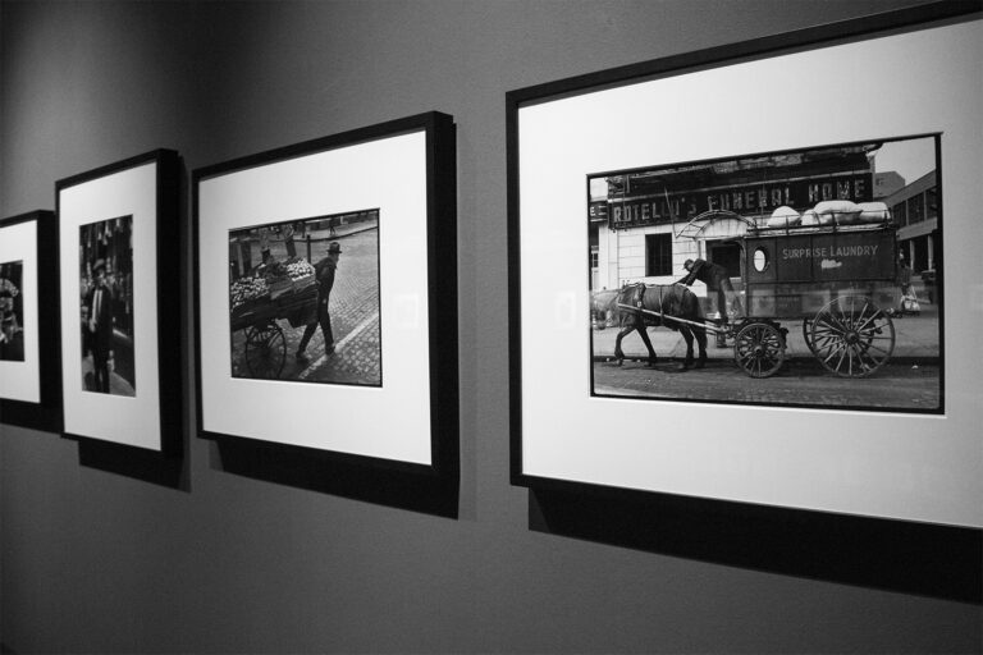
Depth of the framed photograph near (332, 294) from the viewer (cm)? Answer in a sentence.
The framed photograph near (332, 294) sits 144.1cm from the camera.
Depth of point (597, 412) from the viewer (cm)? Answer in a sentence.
Point (597, 412) sits 120.3cm from the camera.
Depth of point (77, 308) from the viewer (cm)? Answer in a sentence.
Point (77, 308) sits 195.9cm from the camera.
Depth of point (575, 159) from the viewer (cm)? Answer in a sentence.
Point (575, 159) sits 121.3cm from the camera.
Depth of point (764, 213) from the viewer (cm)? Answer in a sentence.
Point (764, 213) sits 109.3cm from the camera.
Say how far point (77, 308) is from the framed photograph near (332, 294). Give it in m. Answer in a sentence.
Between point (77, 308) and the framed photograph near (332, 294), the distance is 0.753m.
